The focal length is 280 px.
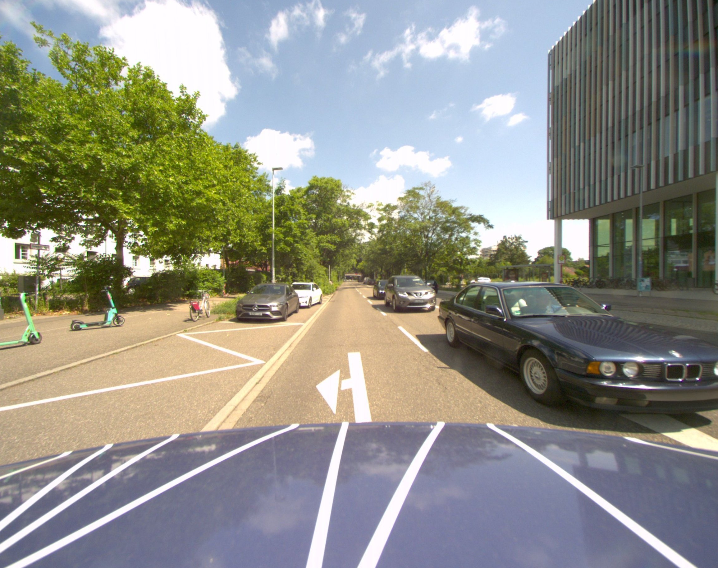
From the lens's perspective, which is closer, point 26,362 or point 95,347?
point 26,362

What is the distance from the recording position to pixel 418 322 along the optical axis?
32.7 ft

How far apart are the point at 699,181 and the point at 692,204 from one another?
4613 millimetres

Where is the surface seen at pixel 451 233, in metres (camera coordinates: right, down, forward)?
(13.66, -7.58, 42.99)

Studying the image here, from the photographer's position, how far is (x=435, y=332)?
8.14m

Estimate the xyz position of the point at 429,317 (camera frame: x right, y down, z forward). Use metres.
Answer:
(2.69, 1.28, 11.16)

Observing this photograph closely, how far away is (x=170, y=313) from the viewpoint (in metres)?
12.3

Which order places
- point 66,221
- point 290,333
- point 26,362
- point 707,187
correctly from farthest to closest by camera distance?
point 707,187
point 66,221
point 290,333
point 26,362

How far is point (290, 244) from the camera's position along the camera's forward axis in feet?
61.0

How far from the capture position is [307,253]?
19832mm

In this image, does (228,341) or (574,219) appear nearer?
(228,341)

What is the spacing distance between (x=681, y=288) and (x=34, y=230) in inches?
1595

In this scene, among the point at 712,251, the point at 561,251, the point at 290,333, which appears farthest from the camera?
the point at 561,251

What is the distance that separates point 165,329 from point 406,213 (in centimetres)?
4240

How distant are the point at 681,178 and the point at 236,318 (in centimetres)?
3109

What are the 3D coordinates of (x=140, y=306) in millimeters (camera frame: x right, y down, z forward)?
(-11013, 1108, 13664)

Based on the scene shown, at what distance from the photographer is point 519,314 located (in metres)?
5.42

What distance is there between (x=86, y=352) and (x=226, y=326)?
421cm

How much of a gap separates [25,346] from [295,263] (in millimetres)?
15491

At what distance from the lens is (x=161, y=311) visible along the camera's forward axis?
1266 centimetres

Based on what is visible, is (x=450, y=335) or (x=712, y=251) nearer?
(x=450, y=335)

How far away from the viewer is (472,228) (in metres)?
44.4

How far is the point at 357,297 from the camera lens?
23823mm
